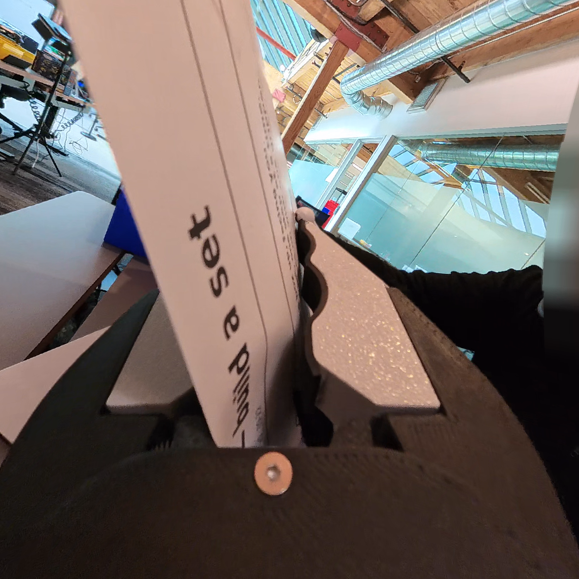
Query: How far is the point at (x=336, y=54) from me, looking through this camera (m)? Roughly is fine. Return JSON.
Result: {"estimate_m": 3.65}
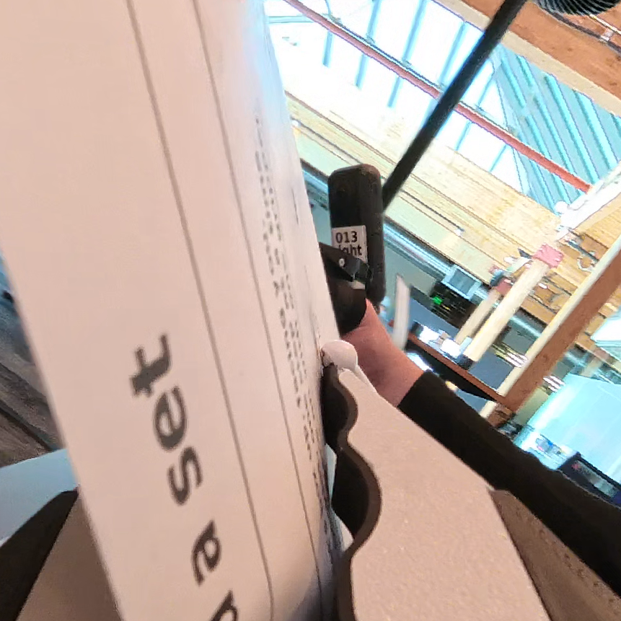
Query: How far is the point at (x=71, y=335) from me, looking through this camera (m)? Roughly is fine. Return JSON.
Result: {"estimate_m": 0.05}
